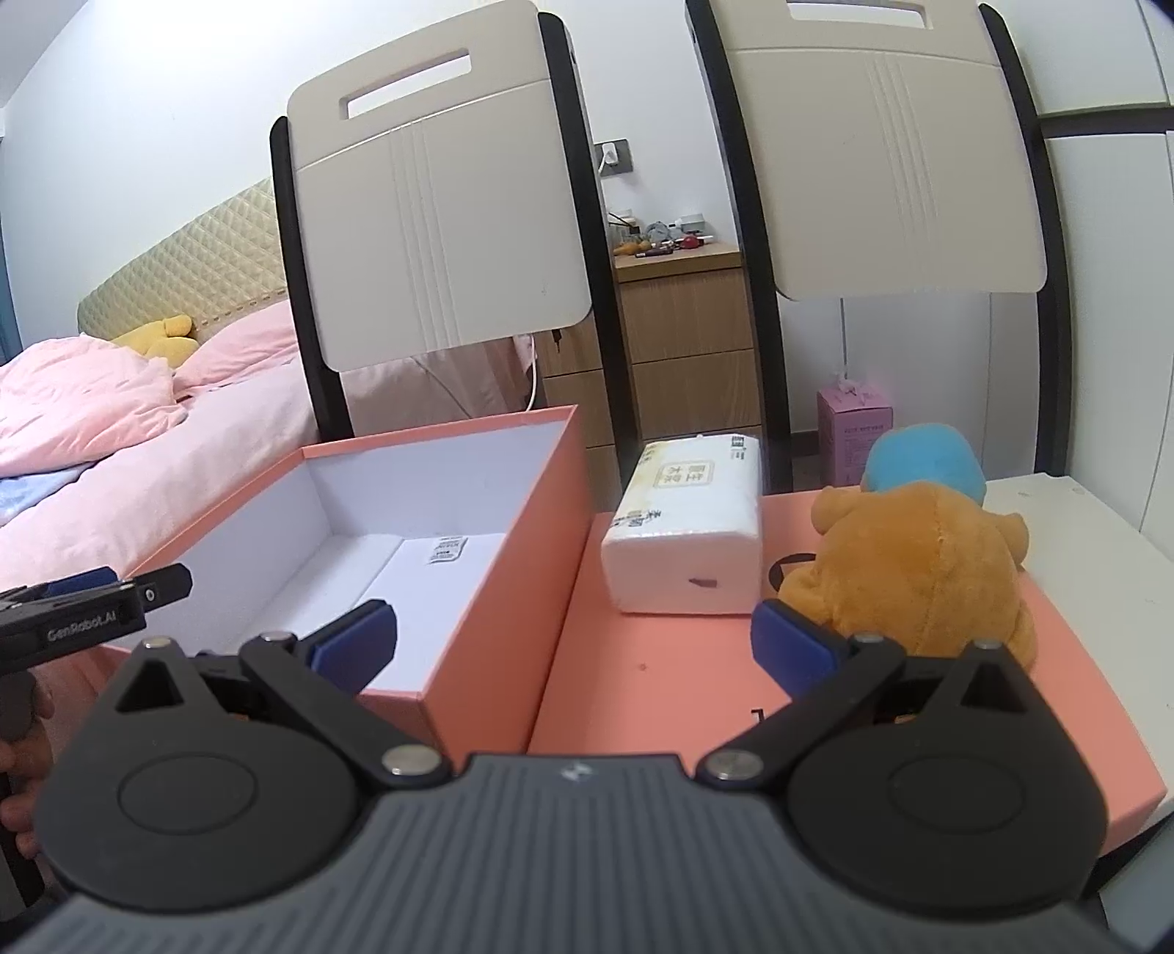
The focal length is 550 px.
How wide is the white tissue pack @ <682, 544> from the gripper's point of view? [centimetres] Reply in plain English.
Side to side, the width of the white tissue pack @ <682, 544> is about 8.2 cm.
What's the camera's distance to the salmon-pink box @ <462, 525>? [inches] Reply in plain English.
In camera coordinates, the salmon-pink box @ <462, 525> has a depth of 20.7 in.
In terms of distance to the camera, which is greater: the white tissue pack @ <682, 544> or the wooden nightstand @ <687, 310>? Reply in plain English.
In terms of distance to the camera, between the white tissue pack @ <682, 544> and the wooden nightstand @ <687, 310> the larger belongs to the wooden nightstand.
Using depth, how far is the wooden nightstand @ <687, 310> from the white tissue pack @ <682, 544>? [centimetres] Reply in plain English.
The straight-line distance between the wooden nightstand @ <687, 310> and the white tissue pack @ <682, 544> is 68.7 cm.
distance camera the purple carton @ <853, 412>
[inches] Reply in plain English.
Along the camera's viewing axis, the purple carton @ <853, 412> is 39.9 in out.
